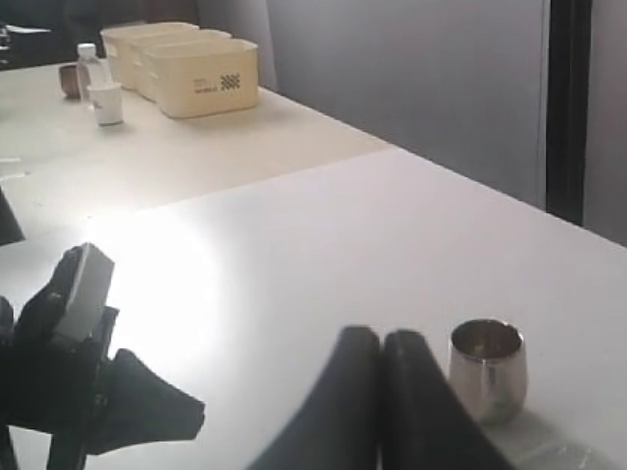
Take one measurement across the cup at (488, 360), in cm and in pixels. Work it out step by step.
Real size ≈ 9.3 cm
Endpoints: (488, 319), (488, 424)
Size in the image = 424 - 319 = 105 px
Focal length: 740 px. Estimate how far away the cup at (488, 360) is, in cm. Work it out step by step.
Depth = focal length * real size / size in the image = 740 * 9.3 / 105 = 65.5 cm
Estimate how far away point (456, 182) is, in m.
1.24
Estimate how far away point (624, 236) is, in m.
1.47
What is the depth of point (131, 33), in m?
2.07
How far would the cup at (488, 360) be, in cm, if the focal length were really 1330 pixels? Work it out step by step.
Depth = focal length * real size / size in the image = 1330 * 9.3 / 105 = 117.8 cm
